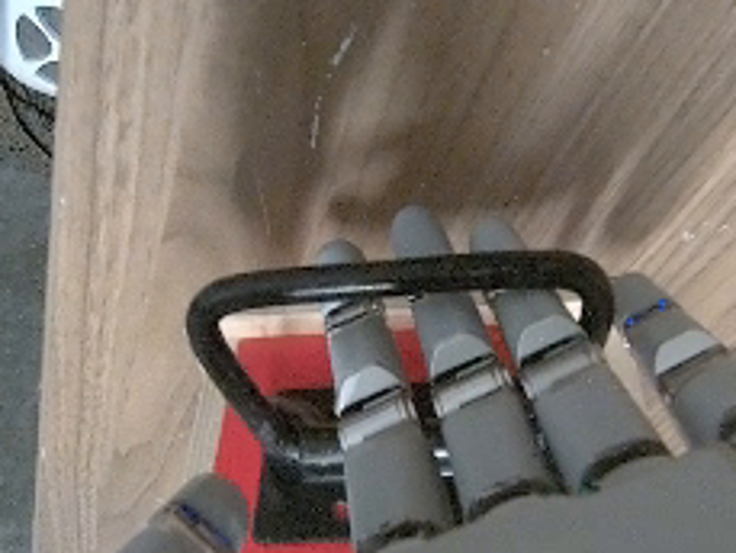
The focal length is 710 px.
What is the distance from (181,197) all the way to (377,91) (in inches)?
2.52

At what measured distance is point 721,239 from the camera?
205mm

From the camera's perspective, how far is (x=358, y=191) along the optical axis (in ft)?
0.66

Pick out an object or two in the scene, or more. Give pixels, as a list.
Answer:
- black wire drawer handle [390,287]

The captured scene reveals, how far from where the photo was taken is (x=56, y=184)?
0.20 meters

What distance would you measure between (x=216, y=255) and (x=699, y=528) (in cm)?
17.7

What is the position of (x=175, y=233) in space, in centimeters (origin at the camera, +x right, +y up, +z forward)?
(-5.5, 1.1, 21.5)

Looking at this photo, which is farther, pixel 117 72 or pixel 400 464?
pixel 117 72

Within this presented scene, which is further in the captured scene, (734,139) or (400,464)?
(734,139)

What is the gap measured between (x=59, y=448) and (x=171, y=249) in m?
0.13

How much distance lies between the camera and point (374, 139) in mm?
189

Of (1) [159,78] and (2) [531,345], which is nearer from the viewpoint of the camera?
(2) [531,345]

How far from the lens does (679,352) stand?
115 millimetres

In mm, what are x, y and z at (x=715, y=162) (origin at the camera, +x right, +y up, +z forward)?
(93, 27, 186)

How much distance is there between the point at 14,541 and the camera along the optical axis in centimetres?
93.4

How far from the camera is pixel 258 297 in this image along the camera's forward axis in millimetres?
142

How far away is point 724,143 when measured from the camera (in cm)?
18.2

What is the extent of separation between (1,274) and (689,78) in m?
1.16
